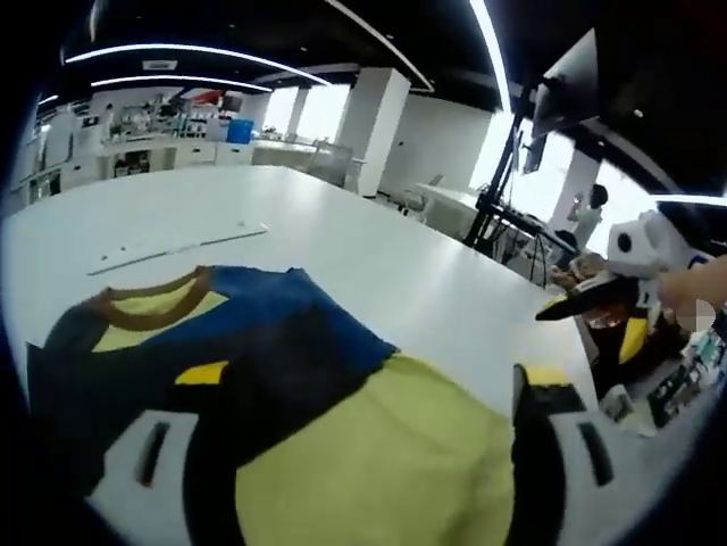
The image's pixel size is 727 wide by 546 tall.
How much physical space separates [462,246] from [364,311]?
0.45m

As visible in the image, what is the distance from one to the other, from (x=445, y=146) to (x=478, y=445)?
507.3 centimetres

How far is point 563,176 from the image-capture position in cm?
314.4

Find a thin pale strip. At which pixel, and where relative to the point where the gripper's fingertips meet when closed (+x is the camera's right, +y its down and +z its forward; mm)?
(172,243), offset (-274, -82, 119)

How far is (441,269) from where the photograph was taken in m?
0.43

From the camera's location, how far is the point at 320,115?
4818 millimetres

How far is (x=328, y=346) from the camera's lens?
194 mm

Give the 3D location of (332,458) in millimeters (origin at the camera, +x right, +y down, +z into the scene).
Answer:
(-25, 118, 111)

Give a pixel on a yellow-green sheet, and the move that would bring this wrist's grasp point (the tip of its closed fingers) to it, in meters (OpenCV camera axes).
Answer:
[386,456], offset (0.012, 0.074, -0.004)

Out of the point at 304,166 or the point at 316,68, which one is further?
the point at 316,68

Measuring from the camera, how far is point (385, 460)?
118 millimetres

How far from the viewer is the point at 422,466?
0.383ft

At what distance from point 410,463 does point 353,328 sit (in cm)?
13.4

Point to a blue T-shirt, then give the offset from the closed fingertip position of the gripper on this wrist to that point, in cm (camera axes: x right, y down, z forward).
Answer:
(267,311), offset (-9.6, -0.9, 8.3)

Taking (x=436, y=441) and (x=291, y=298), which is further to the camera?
(x=291, y=298)

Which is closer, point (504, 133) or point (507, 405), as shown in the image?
point (507, 405)

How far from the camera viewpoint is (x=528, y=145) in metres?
1.34

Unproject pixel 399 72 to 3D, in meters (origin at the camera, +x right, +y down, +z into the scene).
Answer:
(0.501, -3.635, 3.372)

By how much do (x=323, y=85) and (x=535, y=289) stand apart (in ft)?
20.74

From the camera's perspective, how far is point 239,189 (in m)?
0.52
